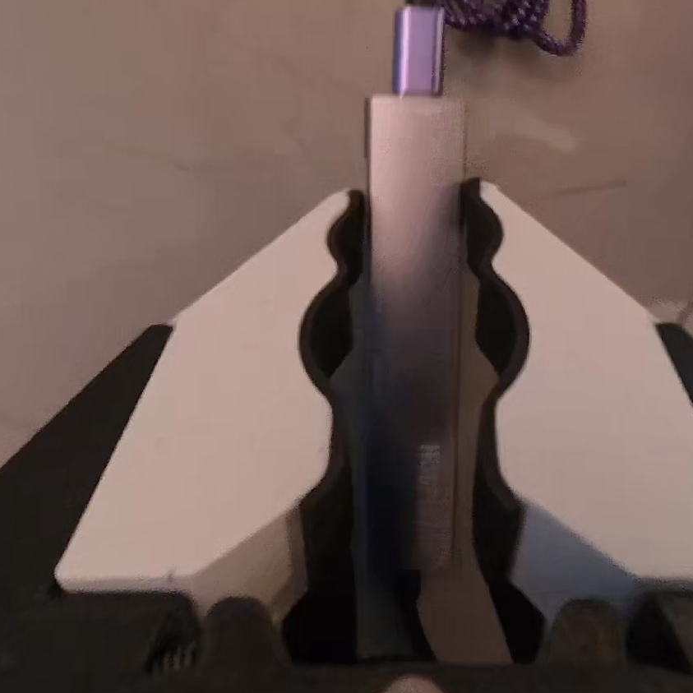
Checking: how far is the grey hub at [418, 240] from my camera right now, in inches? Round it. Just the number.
5

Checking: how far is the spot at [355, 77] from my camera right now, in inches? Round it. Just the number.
6

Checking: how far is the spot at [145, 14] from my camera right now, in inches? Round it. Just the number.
6

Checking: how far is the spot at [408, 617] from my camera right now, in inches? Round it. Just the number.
6

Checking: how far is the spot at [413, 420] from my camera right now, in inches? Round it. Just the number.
6

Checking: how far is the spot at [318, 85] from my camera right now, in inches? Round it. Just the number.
6

